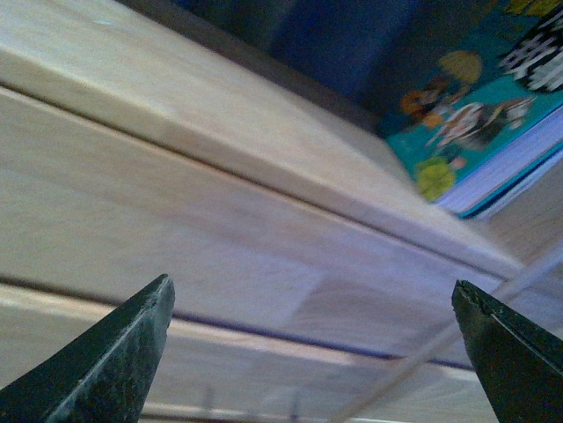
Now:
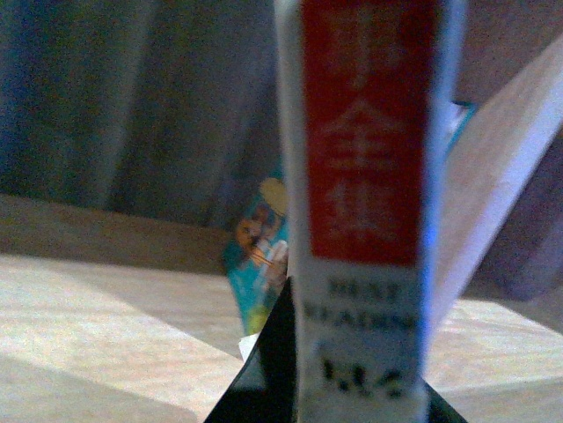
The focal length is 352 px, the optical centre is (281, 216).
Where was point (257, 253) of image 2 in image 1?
[432, 117]
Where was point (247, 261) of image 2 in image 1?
[417, 125]
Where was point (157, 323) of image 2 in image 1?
[347, 145]
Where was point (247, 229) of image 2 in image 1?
[418, 99]
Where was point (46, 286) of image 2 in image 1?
[262, 89]
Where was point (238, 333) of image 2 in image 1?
[407, 178]
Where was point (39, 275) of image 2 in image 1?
[254, 80]
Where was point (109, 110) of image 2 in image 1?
out of view
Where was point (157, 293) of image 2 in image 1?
[338, 127]
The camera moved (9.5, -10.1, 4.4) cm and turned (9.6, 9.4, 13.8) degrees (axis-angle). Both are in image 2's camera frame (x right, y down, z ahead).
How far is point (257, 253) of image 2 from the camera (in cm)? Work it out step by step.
Same point in image 1: (432, 117)
Lens distortion: small
Corrected for the turn = (432, 117) rotated by (-9.6, -9.4, -13.8) degrees = (345, 158)
Parallax in y = 158 - 253 = -95 px
Pixels from centre = 158 - 216 = -58 px
Depth = (focal length * move down - pixels from centre * move ahead) / parallax = (352 * (-10.1) - (-58) * 4.4) / (-95) = (-3555.2 - (-255.2)) / (-95) = -3300 / (-95) = 34.7 cm
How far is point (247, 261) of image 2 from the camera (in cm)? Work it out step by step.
Same point in image 1: (417, 125)
Lens distortion: small
Corrected for the turn = (417, 125) rotated by (-9.6, -9.4, -13.8) degrees = (335, 167)
Parallax in y = 167 - 261 = -94 px
Pixels from centre = 167 - 216 = -49 px
Depth = (focal length * move down - pixels from centre * move ahead) / parallax = (352 * (-10.1) - (-49) * 4.4) / (-94) = (-3555.2 - (-215.6)) / (-94) = -3339.6 / (-94) = 35.5 cm
